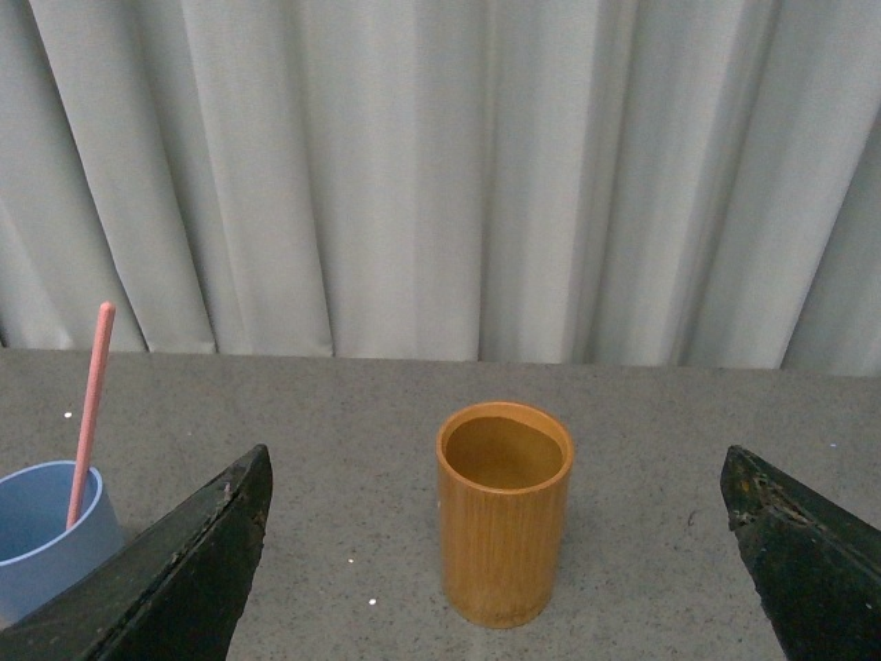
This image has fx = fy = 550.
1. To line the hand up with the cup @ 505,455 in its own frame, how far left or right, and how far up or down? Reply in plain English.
Go 1.4 in to the right and 7.5 in down.
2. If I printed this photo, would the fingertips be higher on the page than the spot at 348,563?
Yes.
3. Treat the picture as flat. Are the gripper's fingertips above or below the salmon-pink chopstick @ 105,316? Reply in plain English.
The gripper's fingertips appear below the salmon-pink chopstick @ 105,316 in the picture.
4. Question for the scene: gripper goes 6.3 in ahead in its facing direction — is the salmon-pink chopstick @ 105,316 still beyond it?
Yes.
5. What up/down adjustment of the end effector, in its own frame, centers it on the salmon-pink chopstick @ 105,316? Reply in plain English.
It's 3.2 in down.
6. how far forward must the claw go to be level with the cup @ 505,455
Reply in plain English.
That'd be 8.3 in.
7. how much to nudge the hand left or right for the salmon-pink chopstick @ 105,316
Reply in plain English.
8.3 in to the left.
